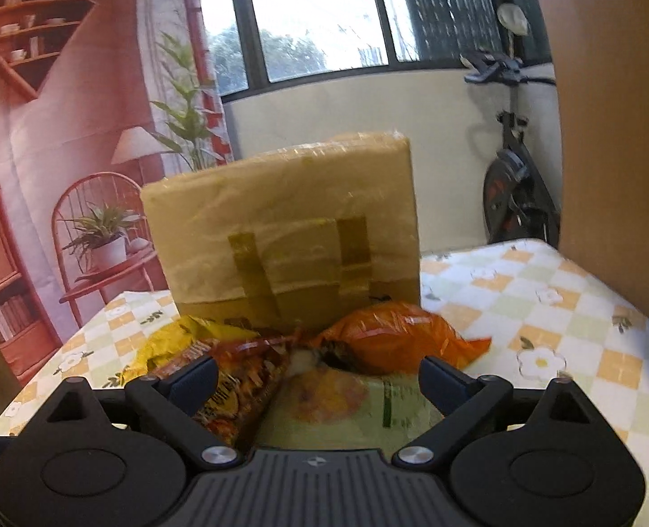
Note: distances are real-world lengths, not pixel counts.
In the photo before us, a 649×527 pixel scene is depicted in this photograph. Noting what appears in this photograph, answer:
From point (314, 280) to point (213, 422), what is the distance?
0.642ft

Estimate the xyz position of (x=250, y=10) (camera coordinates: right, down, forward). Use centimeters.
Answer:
(-39.9, -141.8, 145.0)

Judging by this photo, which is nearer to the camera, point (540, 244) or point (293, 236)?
point (293, 236)

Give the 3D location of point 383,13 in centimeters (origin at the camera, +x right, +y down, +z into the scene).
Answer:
(32.5, -136.1, 142.8)

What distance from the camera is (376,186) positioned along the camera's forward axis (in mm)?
296

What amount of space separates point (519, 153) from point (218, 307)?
1.293m

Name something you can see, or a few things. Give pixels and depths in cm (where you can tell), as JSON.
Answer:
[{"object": "blurred pale green packet", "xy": [356, 410], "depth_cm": 18.1}, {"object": "red-orange bag", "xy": [239, 383], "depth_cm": 18.8}, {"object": "exercise bike", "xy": [513, 194]}]

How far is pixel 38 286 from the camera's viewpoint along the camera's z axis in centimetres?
76.0

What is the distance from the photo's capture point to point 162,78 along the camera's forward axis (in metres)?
1.087

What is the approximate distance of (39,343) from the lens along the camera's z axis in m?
0.748

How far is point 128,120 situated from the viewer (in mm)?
998

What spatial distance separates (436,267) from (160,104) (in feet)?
3.915

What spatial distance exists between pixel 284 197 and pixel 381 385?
193 mm

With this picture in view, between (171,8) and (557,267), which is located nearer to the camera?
(557,267)

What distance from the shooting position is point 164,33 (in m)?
1.042

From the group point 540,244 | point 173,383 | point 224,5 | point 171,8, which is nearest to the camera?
point 173,383

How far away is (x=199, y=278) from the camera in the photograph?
1.175 ft

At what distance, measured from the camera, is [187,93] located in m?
1.210
